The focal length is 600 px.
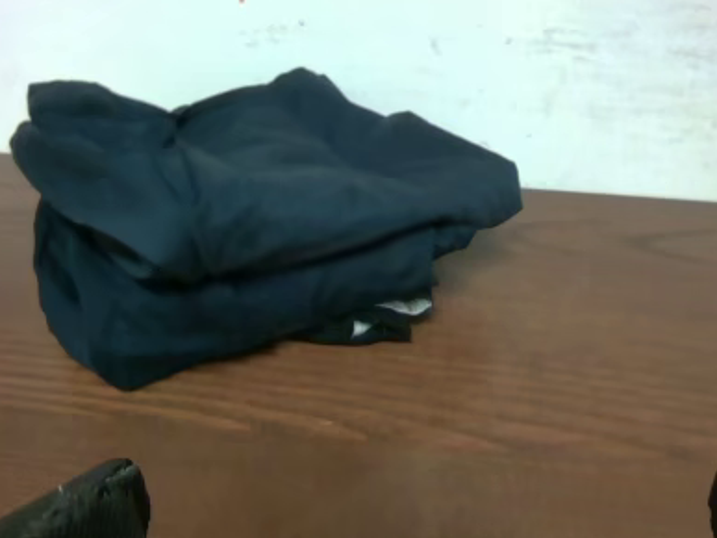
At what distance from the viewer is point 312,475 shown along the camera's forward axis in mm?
304

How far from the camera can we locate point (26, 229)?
530 mm

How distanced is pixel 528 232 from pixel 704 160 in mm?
209

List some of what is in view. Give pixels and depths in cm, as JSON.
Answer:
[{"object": "scuffed white wall", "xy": [671, 52], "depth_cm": 51.6}]

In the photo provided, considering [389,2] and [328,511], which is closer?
[328,511]

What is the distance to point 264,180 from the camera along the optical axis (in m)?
0.312

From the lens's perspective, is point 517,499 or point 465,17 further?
point 465,17

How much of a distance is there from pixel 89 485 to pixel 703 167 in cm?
62.3

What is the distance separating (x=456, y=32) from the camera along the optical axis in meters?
0.539

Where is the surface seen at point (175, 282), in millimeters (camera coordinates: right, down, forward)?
(-92, 7, 321)

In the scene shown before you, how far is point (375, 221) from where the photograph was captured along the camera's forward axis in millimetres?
336

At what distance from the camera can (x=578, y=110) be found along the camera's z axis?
0.556 m

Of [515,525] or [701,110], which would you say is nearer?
[515,525]

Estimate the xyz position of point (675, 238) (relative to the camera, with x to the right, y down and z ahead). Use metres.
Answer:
(0.286, -0.028, 0.512)

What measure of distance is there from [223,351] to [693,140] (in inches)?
18.79

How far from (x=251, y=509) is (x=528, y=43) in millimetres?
450

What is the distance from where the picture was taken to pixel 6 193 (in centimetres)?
59.0

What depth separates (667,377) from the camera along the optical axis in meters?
0.357
